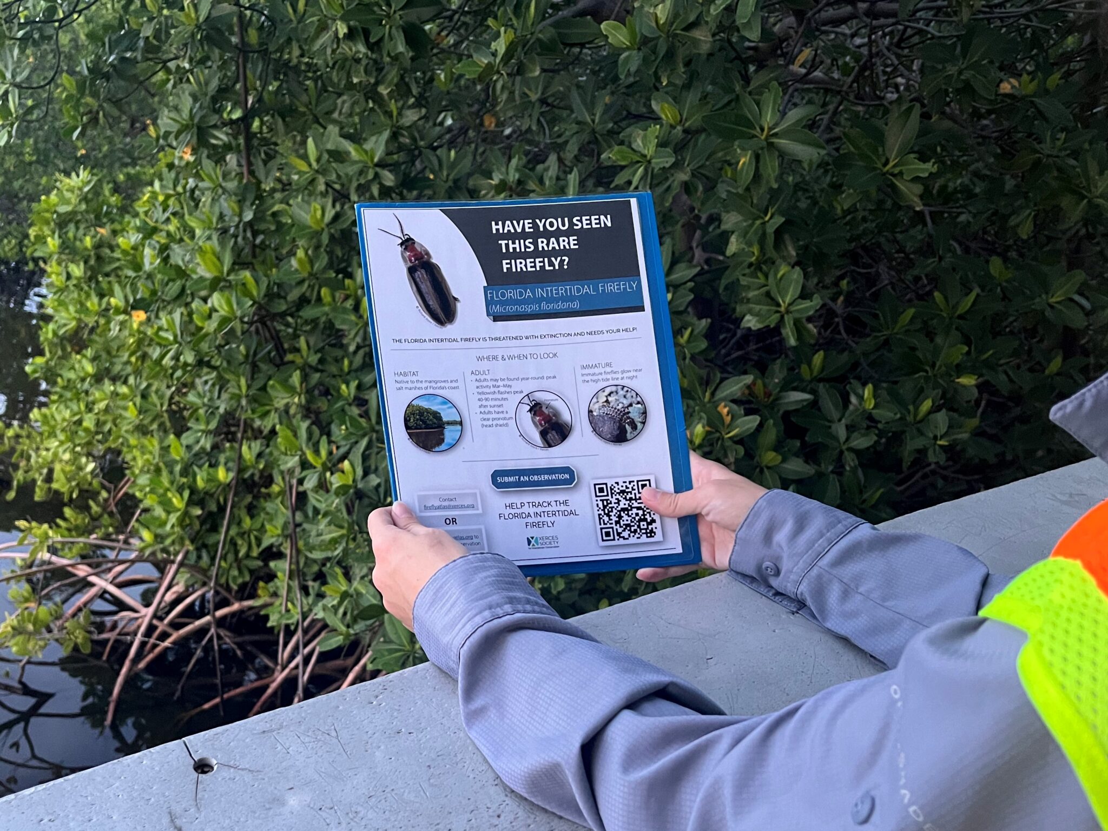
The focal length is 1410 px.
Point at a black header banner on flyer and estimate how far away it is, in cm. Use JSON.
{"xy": [555, 259], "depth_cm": 112.9}
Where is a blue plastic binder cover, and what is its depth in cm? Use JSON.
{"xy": [528, 376], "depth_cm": 112.1}
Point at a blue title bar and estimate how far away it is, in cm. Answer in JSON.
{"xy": [563, 297], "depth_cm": 112.8}
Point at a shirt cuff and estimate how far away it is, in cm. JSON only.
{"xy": [470, 604], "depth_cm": 96.5}
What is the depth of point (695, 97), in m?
1.386
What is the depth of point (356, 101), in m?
1.564
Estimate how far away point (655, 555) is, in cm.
113.6
